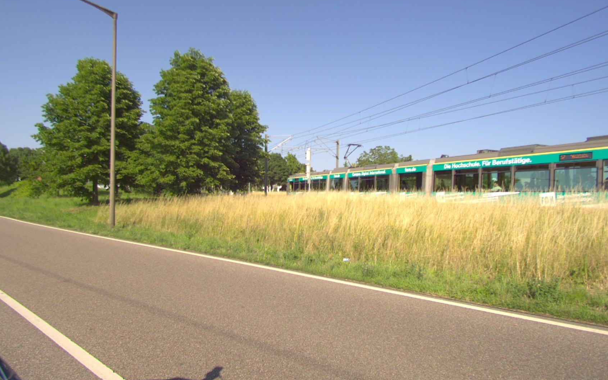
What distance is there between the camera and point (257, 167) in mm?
31095

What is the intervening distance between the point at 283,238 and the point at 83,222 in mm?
12240

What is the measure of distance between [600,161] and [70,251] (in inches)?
810

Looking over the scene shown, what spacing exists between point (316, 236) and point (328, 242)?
1.27 feet

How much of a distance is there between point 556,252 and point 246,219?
7.44m

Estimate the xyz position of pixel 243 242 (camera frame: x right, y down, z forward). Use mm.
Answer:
(-1671, 1418, 9813)

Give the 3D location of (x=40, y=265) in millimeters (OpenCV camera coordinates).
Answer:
(-5423, 1516, 7101)

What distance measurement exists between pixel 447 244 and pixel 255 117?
85.3 ft

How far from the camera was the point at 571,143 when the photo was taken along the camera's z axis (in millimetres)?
15926

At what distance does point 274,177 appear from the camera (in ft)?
255

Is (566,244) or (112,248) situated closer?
(566,244)

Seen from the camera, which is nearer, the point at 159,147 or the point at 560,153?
the point at 560,153

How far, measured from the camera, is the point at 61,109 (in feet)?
75.9

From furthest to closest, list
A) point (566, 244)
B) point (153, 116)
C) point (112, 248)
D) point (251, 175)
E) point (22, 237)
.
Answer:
point (251, 175), point (153, 116), point (22, 237), point (112, 248), point (566, 244)

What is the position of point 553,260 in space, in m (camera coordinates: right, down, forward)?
(3.91, 1.07, 5.91)

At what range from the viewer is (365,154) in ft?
265

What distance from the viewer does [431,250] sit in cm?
765

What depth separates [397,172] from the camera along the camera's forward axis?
25725 mm

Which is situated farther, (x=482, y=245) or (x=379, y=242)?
(x=379, y=242)

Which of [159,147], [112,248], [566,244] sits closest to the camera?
[566,244]

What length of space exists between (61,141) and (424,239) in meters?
25.6

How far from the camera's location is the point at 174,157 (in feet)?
73.7

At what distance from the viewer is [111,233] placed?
1269cm
